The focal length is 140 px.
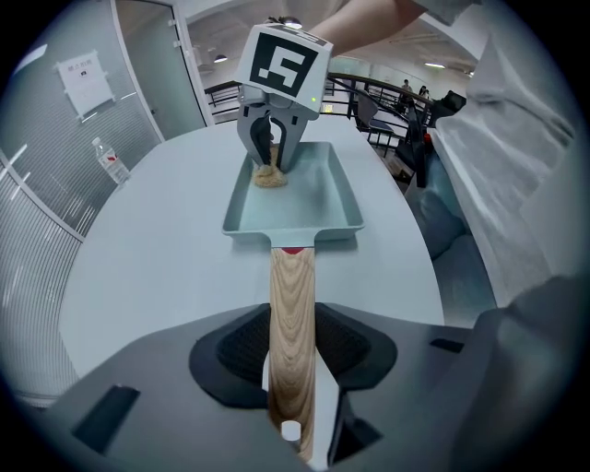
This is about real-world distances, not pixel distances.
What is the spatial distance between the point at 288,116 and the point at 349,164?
156mm

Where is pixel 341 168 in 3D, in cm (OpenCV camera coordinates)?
(7.7, -10.4, 19.0)

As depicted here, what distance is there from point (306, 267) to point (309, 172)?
0.183 m

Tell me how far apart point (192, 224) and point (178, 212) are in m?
0.051

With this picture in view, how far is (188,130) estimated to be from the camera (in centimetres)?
115.2

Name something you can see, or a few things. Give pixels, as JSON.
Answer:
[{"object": "water bottle", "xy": [112, 165]}]

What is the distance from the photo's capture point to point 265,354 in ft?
0.269

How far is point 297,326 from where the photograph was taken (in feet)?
0.306

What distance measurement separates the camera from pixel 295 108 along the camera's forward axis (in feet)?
0.416

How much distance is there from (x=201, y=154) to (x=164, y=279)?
310mm

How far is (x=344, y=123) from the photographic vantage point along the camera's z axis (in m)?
0.340

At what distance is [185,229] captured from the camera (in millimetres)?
178

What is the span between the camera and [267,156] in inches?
8.00

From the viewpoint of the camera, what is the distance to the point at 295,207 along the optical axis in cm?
19.1

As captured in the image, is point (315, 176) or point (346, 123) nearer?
point (315, 176)

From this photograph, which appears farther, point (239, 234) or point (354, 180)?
point (354, 180)

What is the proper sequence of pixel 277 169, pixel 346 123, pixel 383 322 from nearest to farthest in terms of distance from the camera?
1. pixel 383 322
2. pixel 277 169
3. pixel 346 123

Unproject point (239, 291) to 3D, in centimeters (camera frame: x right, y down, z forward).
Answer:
(-5.3, 5.7, 13.3)
